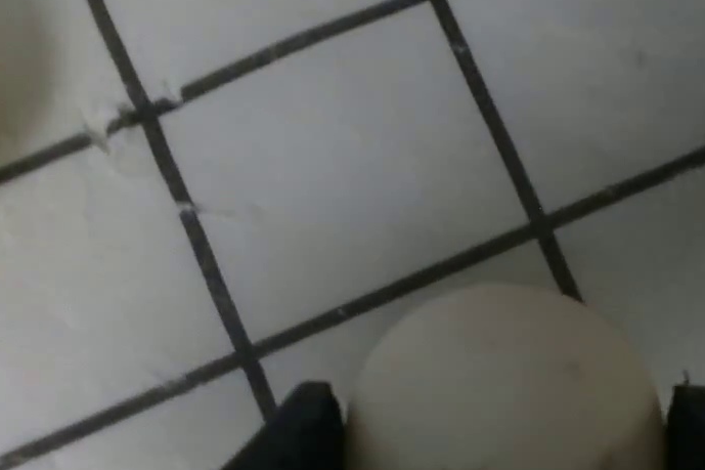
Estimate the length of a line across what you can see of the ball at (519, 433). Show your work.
Actual span: about 3.8 cm
Edges: (347, 433), (663, 433)
Span in the image = 663 - 347 = 316 px
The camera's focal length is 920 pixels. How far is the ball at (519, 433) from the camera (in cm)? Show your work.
Distance from the camera = focal length * actual span / span in the image = 920 * 3.8 / 316 = 11.1 cm
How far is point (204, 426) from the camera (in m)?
0.138
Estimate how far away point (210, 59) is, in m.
0.143
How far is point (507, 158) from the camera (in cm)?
14.1
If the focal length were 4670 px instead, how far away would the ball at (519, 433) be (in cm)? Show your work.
Distance from the camera = focal length * actual span / span in the image = 4670 * 3.8 / 316 = 56.2 cm
